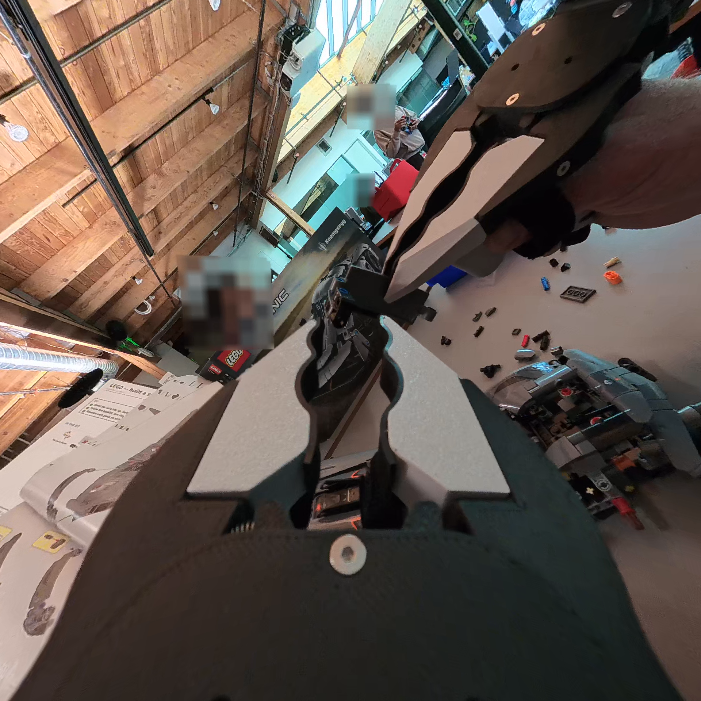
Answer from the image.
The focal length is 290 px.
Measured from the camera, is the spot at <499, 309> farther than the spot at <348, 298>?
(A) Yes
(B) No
(A) Yes
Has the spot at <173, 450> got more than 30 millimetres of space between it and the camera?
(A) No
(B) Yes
(B) Yes
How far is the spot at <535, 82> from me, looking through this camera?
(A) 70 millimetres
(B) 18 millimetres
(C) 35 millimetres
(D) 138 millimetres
(D) 138 millimetres
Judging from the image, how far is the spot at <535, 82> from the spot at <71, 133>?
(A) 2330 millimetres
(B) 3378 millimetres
(B) 3378 millimetres
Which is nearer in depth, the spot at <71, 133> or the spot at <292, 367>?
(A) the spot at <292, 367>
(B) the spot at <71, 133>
(A) the spot at <292, 367>
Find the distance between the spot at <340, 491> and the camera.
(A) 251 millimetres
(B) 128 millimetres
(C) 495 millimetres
(A) 251 millimetres
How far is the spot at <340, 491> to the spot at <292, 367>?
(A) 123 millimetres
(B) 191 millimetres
(B) 191 millimetres
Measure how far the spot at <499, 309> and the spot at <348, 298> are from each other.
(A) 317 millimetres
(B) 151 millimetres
(A) 317 millimetres
